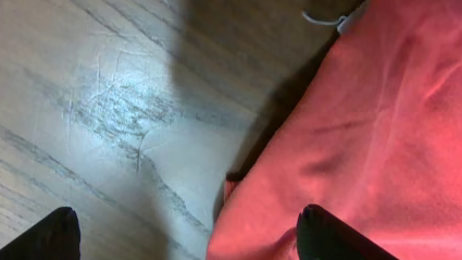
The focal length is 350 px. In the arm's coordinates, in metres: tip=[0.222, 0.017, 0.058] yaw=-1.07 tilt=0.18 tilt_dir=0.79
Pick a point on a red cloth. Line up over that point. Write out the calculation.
Red cloth: at (399, 148)
Where the gripper would land: (194, 128)
Error right in the picture ≈ 0.092 m
Error up in the picture ≈ -0.005 m
Picture right, in the arm's axes = (cos(yaw), sin(yaw)) = (cos(-1.07), sin(-1.07)) = (0.480, -0.877)
Picture up, in the arm's axes = (-sin(yaw), cos(yaw)) = (0.877, 0.480)
Move = error right × picture right + error up × picture up = 0.092 × (0.480, -0.877) + (-0.005) × (0.877, 0.480) = (0.040, -0.083) m
Goal = tip + move = (0.222, 0.017) + (0.040, -0.083) = (0.262, -0.066) m
Length of the move = √(0.040² + (-0.083)²) = 0.092 m
Lined up before the move (within 0.02 m)? 0.092 ≥ 0.02, so no
